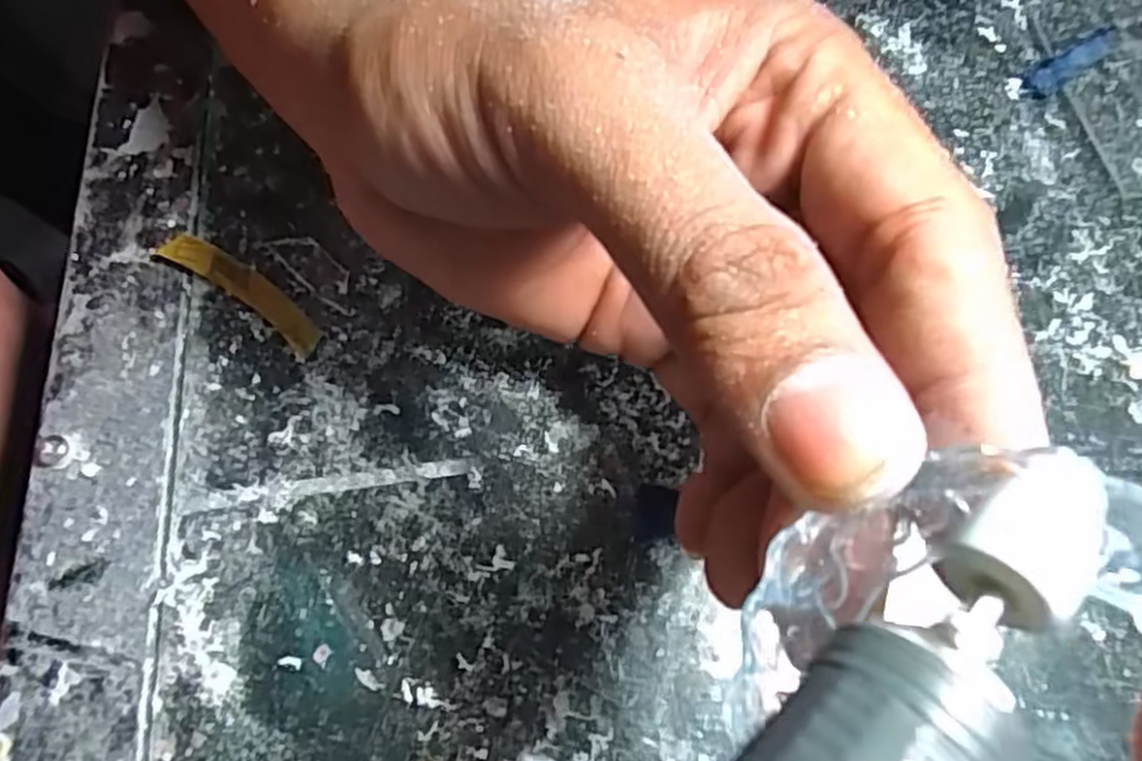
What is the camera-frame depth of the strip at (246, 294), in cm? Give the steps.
Opposite edges: (169, 239), (318, 342)
Real size parallel to the image plane ≈ 4.7 cm
Size in the image = √((318 - 169)² + (342 - 239)²) = 181 px
Focal length ≈ 760 px
Depth = focal length · real size / size in the image = 760 · 4.7 / 181 = 19.7 cm
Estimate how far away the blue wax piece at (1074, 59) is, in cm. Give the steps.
Opposite edges: (1020, 92), (1117, 36)
Real size parallel to the image plane ≈ 3.3 cm
Size in the image = √((1117 - 1020)² + (92 - 36)²) = 112 px
Depth = focal length · real size / size in the image = 760 · 3.3 / 112 = 22.4 cm
